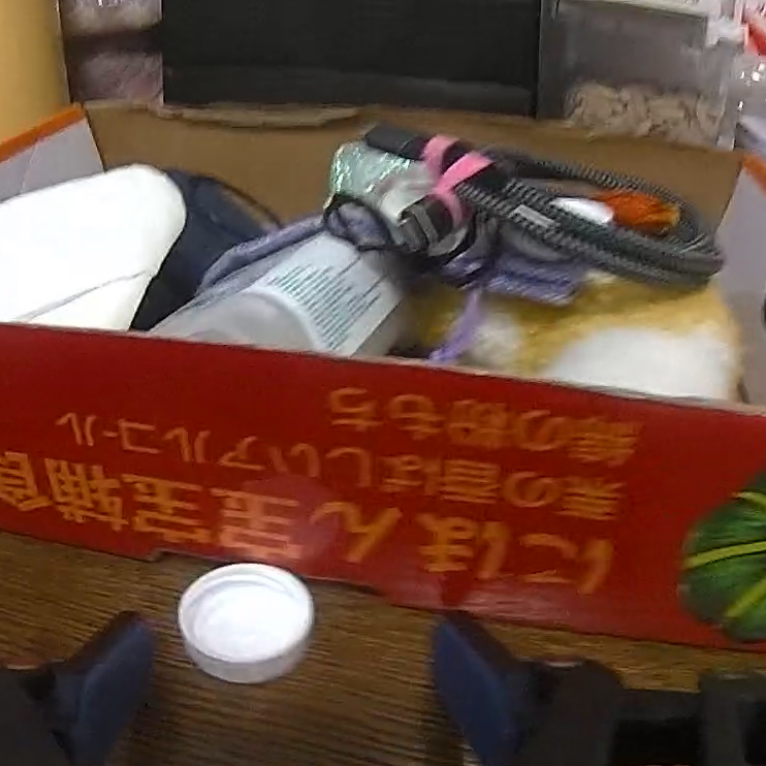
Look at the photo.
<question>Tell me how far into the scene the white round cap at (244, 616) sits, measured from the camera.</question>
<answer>Estimated at 17.2 centimetres.</answer>
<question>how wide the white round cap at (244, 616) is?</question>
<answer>3.0 centimetres wide.</answer>
